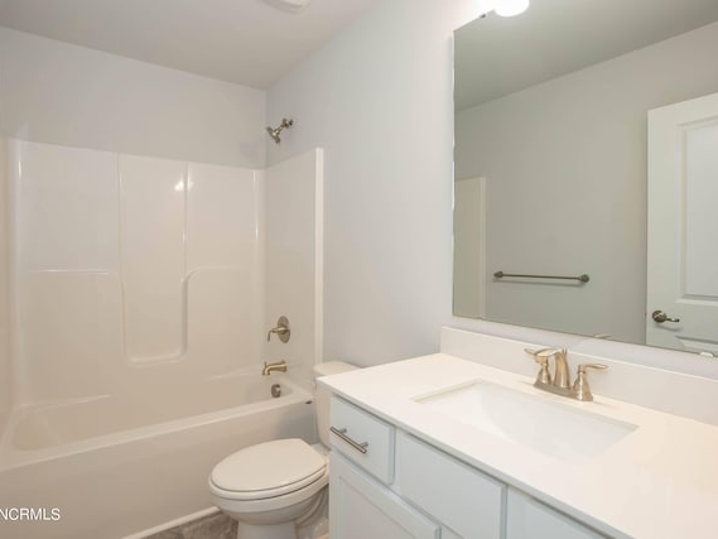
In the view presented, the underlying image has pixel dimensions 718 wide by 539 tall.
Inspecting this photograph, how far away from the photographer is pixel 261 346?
272 centimetres

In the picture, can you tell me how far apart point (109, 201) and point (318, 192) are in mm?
1243

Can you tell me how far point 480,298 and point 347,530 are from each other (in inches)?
32.3

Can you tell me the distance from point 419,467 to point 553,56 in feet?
4.07

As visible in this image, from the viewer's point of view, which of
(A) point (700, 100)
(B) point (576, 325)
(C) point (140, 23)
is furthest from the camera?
(C) point (140, 23)

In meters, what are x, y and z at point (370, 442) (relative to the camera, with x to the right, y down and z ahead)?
(0.03, 0.42, 0.93)

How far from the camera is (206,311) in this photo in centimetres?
251

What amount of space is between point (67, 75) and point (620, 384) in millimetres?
2881

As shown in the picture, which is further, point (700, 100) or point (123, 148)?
point (123, 148)

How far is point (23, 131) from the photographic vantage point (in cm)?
198

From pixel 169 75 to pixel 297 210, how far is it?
119cm

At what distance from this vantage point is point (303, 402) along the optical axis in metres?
2.05

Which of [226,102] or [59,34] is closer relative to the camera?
[59,34]

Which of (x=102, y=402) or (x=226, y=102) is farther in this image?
(x=226, y=102)

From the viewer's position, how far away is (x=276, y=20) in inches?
73.4

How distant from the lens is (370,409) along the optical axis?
0.92m

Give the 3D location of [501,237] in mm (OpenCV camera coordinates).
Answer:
(493, -109, 1333)

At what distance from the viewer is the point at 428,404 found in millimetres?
1021

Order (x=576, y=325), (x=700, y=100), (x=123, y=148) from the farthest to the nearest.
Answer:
1. (x=123, y=148)
2. (x=576, y=325)
3. (x=700, y=100)

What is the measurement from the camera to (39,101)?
201 centimetres

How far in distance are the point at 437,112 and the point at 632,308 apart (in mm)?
922

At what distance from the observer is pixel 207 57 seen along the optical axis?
2.23 metres

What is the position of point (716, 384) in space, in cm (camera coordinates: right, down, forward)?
(78, 25, 85)
